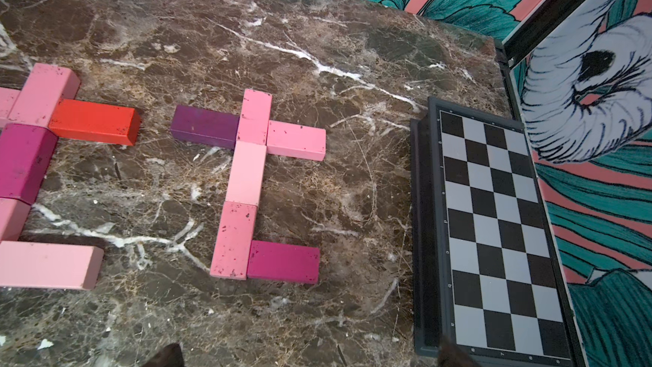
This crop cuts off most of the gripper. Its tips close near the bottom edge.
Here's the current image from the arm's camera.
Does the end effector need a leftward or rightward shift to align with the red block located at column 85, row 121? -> left
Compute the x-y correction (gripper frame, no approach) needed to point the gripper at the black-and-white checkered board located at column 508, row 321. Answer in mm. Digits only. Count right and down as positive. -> [+171, +89]
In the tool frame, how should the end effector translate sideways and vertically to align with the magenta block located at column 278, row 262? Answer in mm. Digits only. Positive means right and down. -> [-27, +45]
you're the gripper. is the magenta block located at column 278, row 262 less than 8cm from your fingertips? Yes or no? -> No
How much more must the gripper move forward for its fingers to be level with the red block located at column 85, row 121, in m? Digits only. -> 0.16
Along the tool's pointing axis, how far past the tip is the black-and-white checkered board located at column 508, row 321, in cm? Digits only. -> 9
